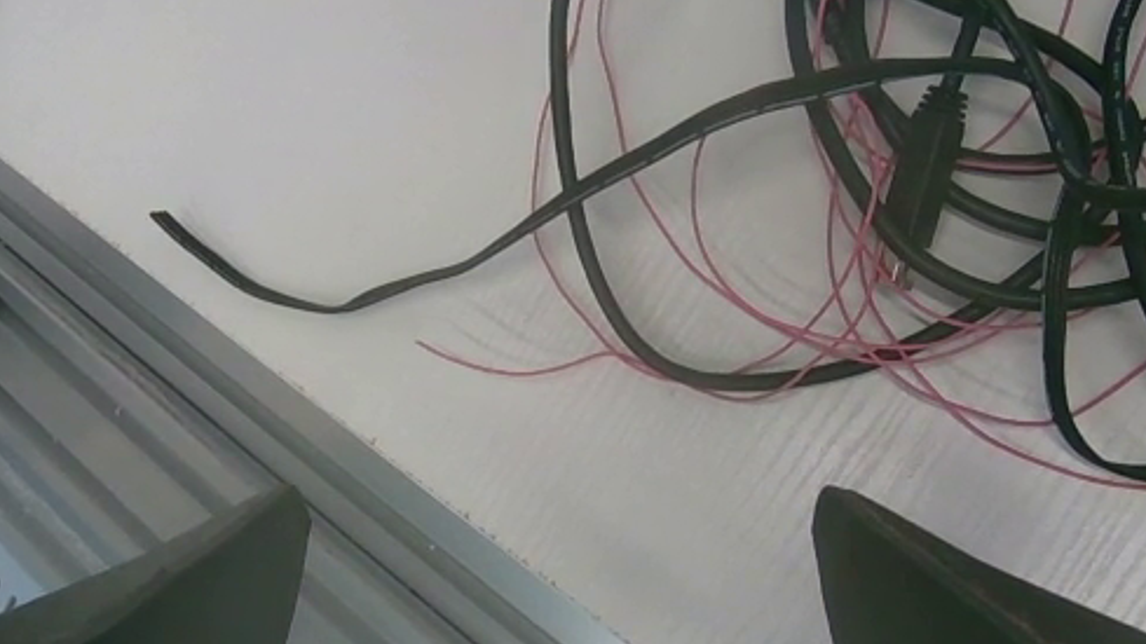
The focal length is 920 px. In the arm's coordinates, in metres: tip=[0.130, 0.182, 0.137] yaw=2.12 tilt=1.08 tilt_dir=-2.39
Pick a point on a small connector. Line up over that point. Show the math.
Small connector: pixel (915, 202)
Spot straight below the gripper: (721, 538)
Error right in the picture ≈ 0.060 m
Error up in the picture ≈ 0.086 m
Picture right, in the arm's axes = (cos(yaw), sin(yaw)) = (cos(2.12), sin(2.12)) = (-0.522, 0.853)
Picture up, in the arm's axes = (-sin(yaw), cos(yaw)) = (-0.853, -0.522)
Move = error right × picture right + error up × picture up = 0.060 × (-0.522, 0.853) + 0.086 × (-0.853, -0.522) = (-0.105, 0.006) m
Target = tip + move = (0.130, 0.182) + (-0.105, 0.006) = (0.025, 0.188) m
Length of the move = √((-0.105)² + 0.006²) = 0.105 m
Lined up before moving (within 0.02 m)? 0.105 ≥ 0.02, so no
